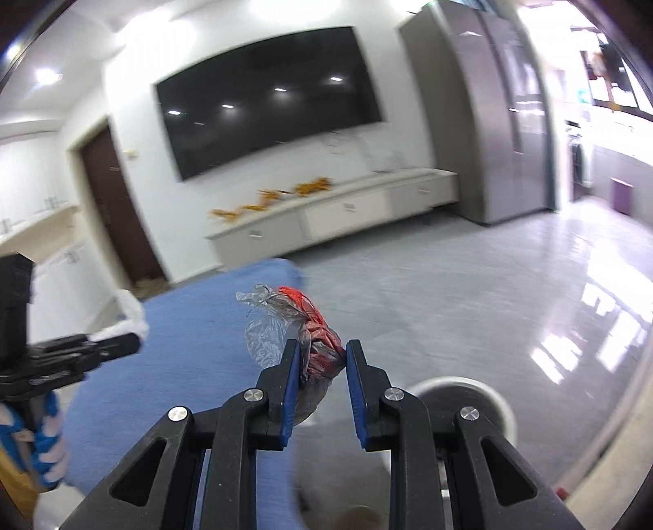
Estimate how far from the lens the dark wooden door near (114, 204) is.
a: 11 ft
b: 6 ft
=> b
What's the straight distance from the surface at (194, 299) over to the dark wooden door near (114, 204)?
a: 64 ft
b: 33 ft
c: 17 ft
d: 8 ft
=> d
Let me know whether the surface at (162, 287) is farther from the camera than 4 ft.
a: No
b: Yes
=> b
